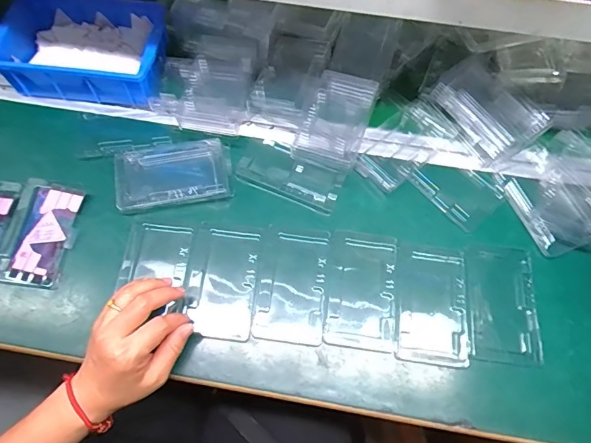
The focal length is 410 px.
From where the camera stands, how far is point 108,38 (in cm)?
56.6

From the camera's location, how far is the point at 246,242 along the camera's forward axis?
1.548 feet

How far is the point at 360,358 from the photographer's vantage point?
1.451 feet

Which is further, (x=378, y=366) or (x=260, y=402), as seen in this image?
(x=260, y=402)

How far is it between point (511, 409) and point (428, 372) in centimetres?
8.4

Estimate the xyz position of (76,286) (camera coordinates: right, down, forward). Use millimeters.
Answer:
(-245, 73, 454)

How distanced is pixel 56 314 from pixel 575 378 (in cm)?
55.4

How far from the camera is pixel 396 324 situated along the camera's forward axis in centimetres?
45.3

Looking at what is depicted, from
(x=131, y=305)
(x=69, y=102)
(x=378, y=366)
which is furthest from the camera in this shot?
(x=69, y=102)

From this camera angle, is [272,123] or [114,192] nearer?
[114,192]

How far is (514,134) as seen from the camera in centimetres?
53.1

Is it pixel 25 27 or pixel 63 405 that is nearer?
pixel 63 405

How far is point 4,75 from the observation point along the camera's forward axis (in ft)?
1.672

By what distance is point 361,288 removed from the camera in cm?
46.5

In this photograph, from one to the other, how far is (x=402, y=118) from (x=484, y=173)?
0.405 feet

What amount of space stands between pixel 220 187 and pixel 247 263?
10.0 centimetres

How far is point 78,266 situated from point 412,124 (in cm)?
44.6

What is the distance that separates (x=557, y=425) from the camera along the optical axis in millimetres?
427

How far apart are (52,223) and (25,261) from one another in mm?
50

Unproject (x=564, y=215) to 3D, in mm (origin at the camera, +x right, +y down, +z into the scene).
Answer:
(319, -7, 507)

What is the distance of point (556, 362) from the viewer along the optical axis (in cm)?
44.9

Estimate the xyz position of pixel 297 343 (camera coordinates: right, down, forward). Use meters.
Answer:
(0.002, 0.129, 0.443)

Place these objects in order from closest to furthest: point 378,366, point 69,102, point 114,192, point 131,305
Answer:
point 131,305 → point 378,366 → point 114,192 → point 69,102
